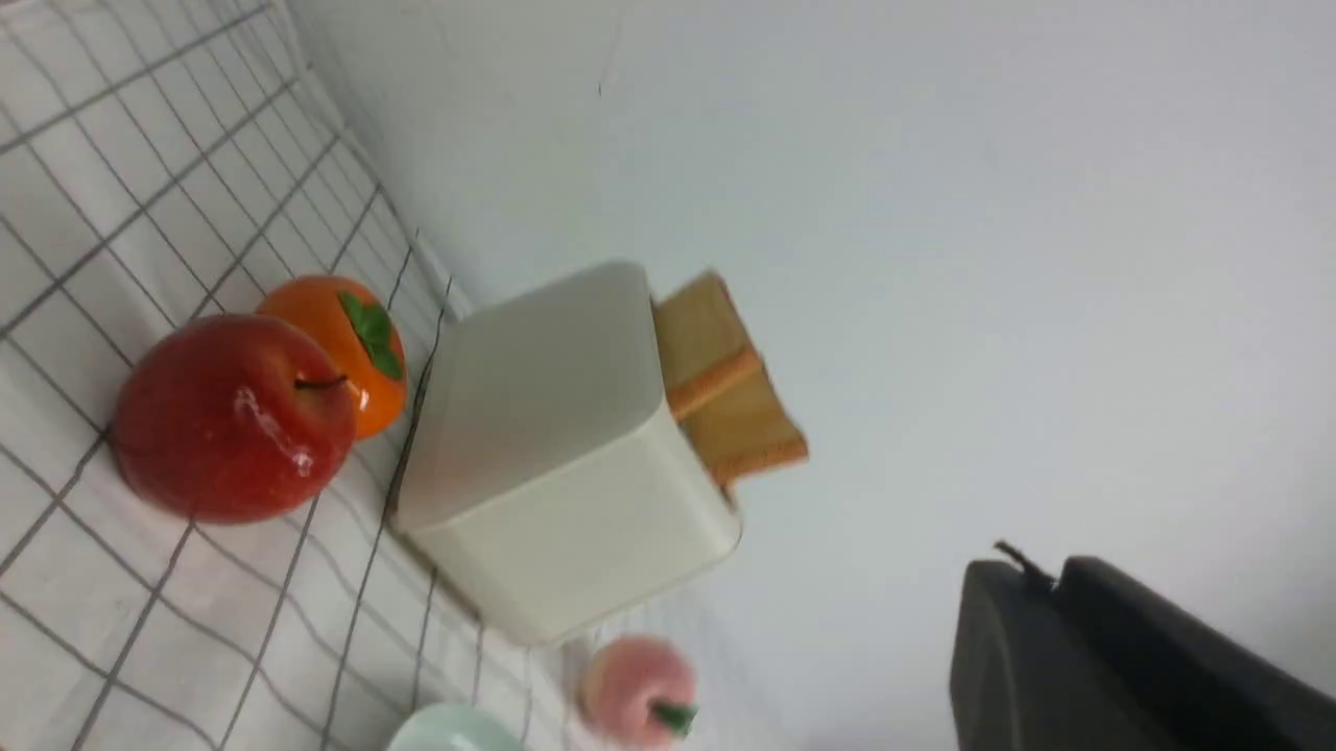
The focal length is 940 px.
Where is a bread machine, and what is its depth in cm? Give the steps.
Position in the image: (554, 447)
Endpoints: (395, 524), (672, 417)
Span in pixels = √((672 - 395)² + (524 - 417)²) = 297 px
Physical span ≈ 15.1 cm
Distance = focal length · physical span / span in pixels = 940 · 15.1 / 297 = 47.8 cm
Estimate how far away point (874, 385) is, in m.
0.866
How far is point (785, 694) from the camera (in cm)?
110.6
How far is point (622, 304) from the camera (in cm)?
55.9
